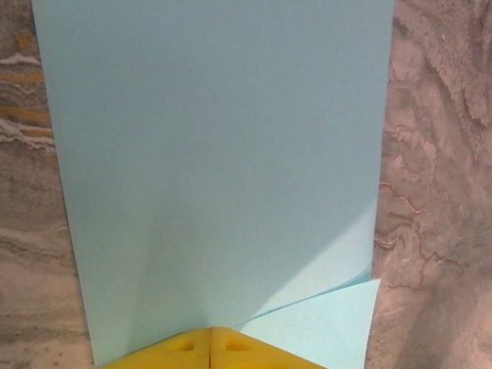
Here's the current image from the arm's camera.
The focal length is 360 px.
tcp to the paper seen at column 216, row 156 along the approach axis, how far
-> 1.7 cm
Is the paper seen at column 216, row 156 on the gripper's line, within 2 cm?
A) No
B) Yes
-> A) No
